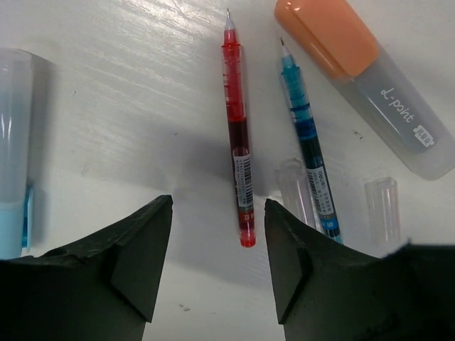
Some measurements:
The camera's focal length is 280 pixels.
- range to the red pen at x=231, y=49 from gripper tips (mm): 77
- the blue pen at x=299, y=103 approach depth from the gripper tips (mm): 27
- fingertip-to-blue pen at x=299, y=103 lateral offset (mm; count right as positive): 40
